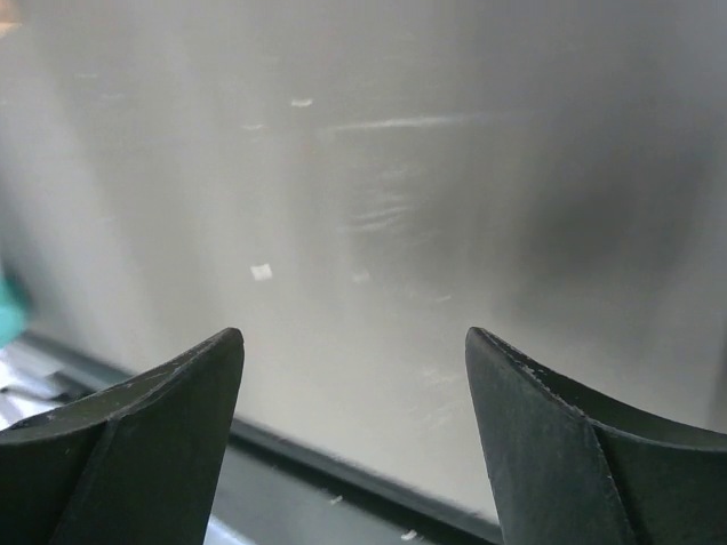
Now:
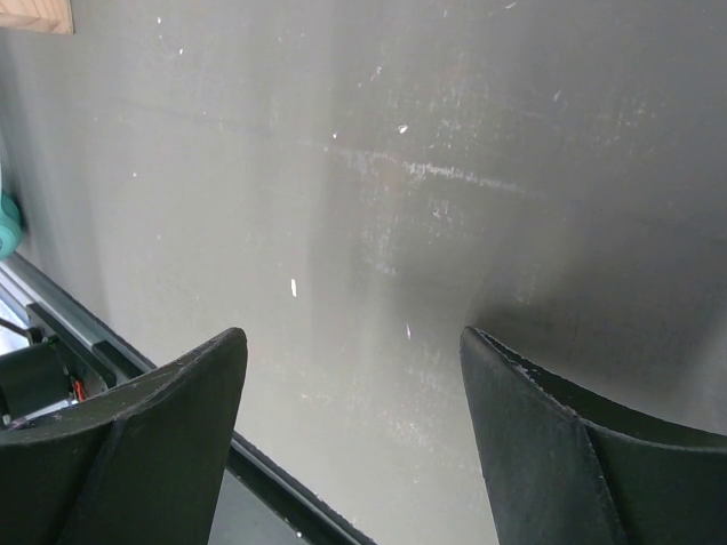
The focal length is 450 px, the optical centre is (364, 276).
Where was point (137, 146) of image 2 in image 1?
[104, 193]
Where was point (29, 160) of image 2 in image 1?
[19, 241]
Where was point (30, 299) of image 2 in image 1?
[55, 368]
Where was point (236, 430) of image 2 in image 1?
[259, 423]
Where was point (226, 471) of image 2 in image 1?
[263, 465]
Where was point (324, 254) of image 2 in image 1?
[277, 230]
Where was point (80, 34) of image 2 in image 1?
[30, 111]
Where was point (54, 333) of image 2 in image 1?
[81, 391]
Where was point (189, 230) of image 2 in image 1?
[167, 252]
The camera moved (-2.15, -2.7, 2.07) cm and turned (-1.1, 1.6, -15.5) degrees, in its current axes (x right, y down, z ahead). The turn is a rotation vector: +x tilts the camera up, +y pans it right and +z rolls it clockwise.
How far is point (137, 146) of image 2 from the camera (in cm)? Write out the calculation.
In image 1: (104, 193)
Lens distortion: small
Without the rotation = (104, 193) rotated by (1.1, -1.6, 15.5) degrees = (119, 113)
Disparity in y = 113 - 146 = -33 px
Pixels from centre = 113 - 276 = -163 px
Depth = (focal length · move down - pixels from centre · move ahead) / disparity = (450 · (-2.7) - (-163) · 2.07) / (-33) = (-1215 - (-337.41)) / (-33) = -877.59 / (-33) = 26.6 cm
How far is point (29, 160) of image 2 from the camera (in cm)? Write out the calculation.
In image 1: (19, 241)
Lens distortion: small
Without the rotation = (19, 241) rotated by (1.1, -1.6, 15.5) degrees = (21, 136)
Disparity in y = 136 - 160 = -24 px
Pixels from centre = 136 - 276 = -140 px
Depth = (focal length · move down - pixels from centre · move ahead) / disparity = (450 · (-2.7) - (-140) · 2.07) / (-24) = (-1215 - (-289.8)) / (-24) = -925.2 / (-24) = 38.6 cm
